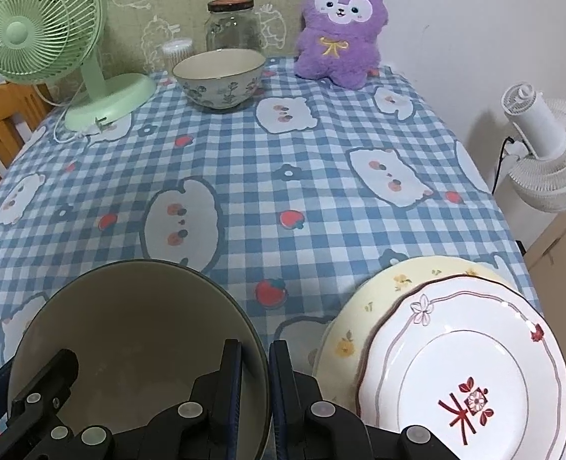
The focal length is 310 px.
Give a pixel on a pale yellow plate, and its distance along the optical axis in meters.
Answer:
(381, 289), 0.197 meters

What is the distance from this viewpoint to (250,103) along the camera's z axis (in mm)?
423

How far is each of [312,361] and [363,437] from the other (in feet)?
0.492

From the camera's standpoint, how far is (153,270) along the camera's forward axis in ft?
0.440

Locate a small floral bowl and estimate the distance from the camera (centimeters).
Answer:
[219, 78], 33.2 centimeters

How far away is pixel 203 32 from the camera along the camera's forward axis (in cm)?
47.5

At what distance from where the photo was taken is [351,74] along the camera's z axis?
17.59 inches

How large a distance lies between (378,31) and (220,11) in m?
0.246

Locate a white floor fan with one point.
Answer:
(551,148)

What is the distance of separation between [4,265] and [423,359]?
0.423 meters

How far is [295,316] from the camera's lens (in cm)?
22.7

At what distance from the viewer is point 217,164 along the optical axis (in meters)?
0.333

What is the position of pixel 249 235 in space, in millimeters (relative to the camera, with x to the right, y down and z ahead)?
(-29, 4, 274)

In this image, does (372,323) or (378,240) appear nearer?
(372,323)

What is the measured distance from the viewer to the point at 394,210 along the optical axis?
0.296m

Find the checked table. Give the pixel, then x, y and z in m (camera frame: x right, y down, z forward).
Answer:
[306,168], at (0.025, -0.067, 0.331)

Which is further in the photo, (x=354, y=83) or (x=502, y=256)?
(x=354, y=83)

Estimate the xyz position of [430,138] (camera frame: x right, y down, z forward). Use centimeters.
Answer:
(20.8, -13.4, 38.8)

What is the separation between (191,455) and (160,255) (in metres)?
0.221

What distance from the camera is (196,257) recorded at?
0.258 m

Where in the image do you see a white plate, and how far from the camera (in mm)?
[471,379], 170 mm

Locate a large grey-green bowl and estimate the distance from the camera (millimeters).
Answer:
[135, 324], 142 millimeters

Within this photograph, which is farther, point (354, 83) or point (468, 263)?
point (354, 83)
